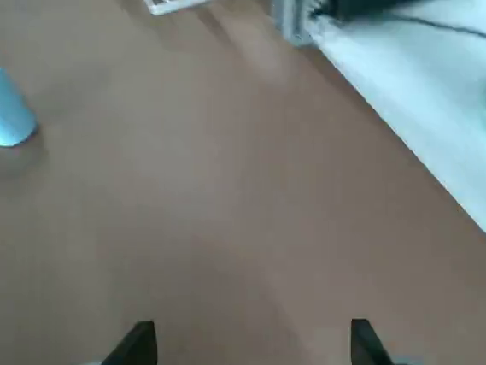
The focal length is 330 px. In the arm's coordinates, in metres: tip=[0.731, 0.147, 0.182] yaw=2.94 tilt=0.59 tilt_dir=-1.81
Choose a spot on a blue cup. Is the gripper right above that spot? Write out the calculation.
Blue cup: at (18, 120)
Where the gripper would land: (262, 348)
Gap right in the picture ≈ -0.302 m
Gap up in the picture ≈ 0.257 m
Picture right, in the arm's axes = (cos(yaw), sin(yaw)) = (cos(2.94), sin(2.94)) = (-0.980, 0.200)
Picture up, in the arm's axes = (-sin(yaw), cos(yaw)) = (-0.200, -0.980)
Move = gap right · picture right + gap up · picture up = -0.302 · (-0.980, 0.200) + 0.257 · (-0.200, -0.980) = (0.245, -0.312) m
Target = tip + move = (0.731, 0.147) + (0.245, -0.312) = (0.976, -0.165) m
Distance to move = √(0.245² + (-0.312)²) = 0.397 m
Lined up (within 0.02 m)? 0.397 ≥ 0.02, so no
